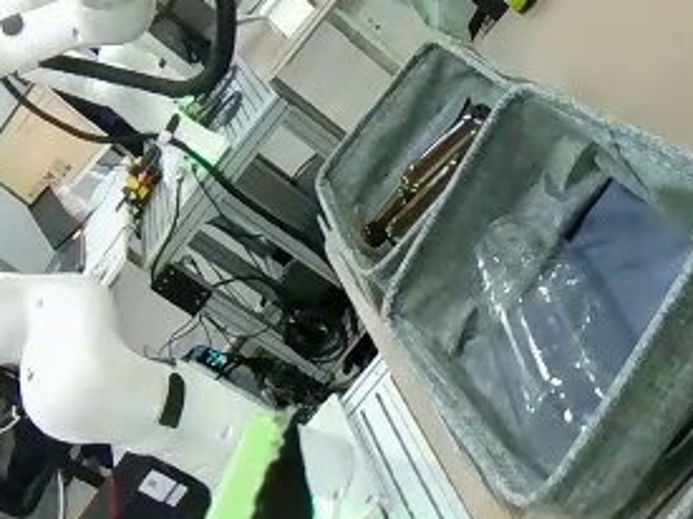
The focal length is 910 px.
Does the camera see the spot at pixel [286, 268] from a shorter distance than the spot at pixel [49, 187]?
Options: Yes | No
Yes
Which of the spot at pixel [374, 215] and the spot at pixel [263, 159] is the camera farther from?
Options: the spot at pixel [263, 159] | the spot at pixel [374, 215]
the spot at pixel [263, 159]
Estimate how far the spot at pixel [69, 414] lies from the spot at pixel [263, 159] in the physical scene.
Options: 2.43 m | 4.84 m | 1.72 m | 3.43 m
1.72 m
